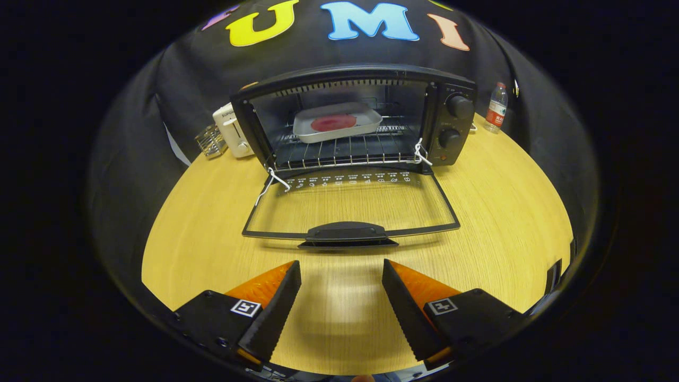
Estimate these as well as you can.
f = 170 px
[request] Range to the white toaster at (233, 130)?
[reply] Roughly 29.0 cm.
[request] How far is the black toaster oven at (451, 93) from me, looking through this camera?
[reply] Roughly 14.4 cm.
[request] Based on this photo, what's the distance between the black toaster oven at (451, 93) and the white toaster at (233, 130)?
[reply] Roughly 39.5 cm.
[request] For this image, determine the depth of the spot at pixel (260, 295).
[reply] Roughly 8.3 cm.
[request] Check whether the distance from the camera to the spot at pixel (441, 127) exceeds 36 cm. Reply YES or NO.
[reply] NO.
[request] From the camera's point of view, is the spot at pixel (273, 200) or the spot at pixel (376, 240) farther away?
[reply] The spot at pixel (273, 200).
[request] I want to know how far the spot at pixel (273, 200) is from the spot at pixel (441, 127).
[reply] Roughly 28.1 cm.
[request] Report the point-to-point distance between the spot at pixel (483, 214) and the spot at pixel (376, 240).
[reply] Roughly 18.7 cm.
